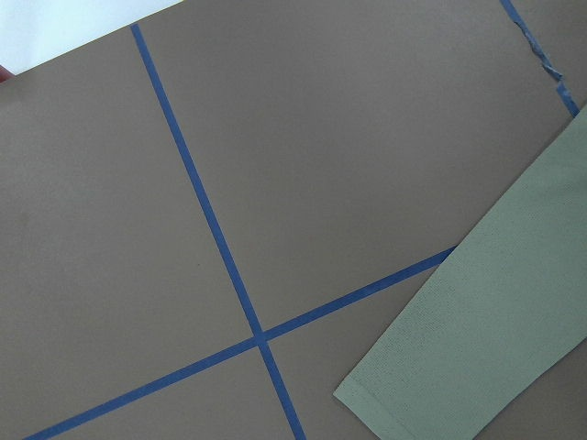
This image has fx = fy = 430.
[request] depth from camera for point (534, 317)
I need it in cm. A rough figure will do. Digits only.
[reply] 42
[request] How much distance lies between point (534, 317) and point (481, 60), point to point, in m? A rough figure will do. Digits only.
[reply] 0.28
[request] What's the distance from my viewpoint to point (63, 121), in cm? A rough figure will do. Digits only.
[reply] 50
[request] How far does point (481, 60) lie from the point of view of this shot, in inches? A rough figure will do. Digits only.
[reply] 19
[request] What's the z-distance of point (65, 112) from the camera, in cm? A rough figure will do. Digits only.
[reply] 50
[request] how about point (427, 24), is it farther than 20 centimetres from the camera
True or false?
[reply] True.
